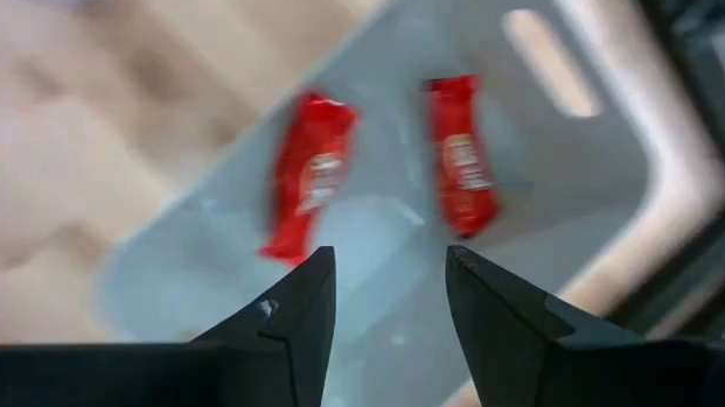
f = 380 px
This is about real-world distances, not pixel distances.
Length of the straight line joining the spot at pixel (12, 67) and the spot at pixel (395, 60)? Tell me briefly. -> Best guess: 0.184 metres.
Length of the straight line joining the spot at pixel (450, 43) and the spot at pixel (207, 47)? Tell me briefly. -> Best guess: 0.126 metres.
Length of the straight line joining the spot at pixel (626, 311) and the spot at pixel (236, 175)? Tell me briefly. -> Best guess: 0.270 metres.
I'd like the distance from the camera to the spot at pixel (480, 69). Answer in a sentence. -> I'd estimate 0.202 metres.
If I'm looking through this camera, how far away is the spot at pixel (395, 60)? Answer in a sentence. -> I'd say 0.204 metres.
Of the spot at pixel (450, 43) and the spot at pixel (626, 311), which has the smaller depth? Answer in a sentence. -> It looks like the spot at pixel (450, 43) is nearer.
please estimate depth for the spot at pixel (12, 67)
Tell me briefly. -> About 0.179 metres.
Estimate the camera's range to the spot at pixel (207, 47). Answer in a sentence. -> Its depth is about 0.191 metres.
